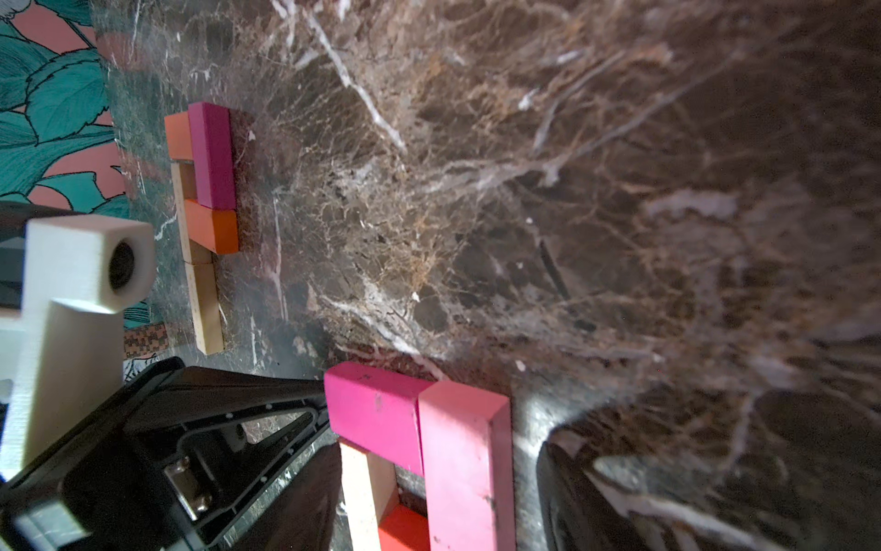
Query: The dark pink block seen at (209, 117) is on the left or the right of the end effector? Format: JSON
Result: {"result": "left"}
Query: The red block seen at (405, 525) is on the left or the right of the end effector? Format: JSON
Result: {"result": "left"}
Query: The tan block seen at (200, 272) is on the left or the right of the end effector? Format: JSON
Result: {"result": "left"}
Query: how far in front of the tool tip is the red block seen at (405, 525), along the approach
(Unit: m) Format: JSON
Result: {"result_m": 0.014}
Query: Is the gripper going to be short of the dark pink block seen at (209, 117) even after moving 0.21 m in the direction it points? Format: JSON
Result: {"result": false}
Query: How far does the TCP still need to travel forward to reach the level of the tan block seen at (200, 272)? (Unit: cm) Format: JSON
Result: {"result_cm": 17.1}
